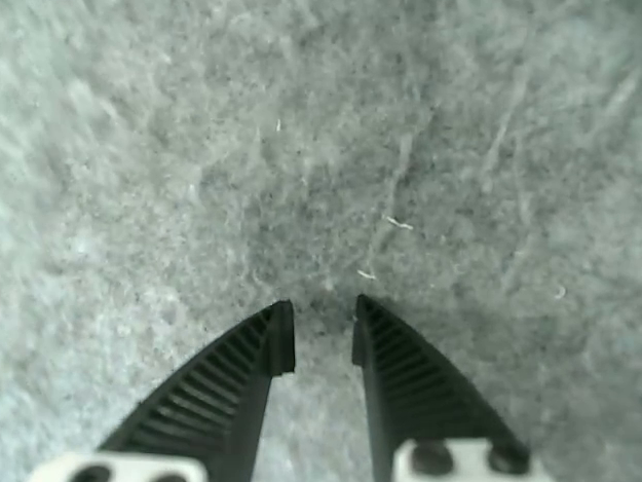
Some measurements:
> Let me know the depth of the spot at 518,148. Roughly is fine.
Maybe 0.11 m.
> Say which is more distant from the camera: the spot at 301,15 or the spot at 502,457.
The spot at 301,15 is farther.
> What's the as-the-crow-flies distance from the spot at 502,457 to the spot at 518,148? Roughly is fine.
I'd say 0.07 m.
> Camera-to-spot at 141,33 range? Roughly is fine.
0.11 m or so.
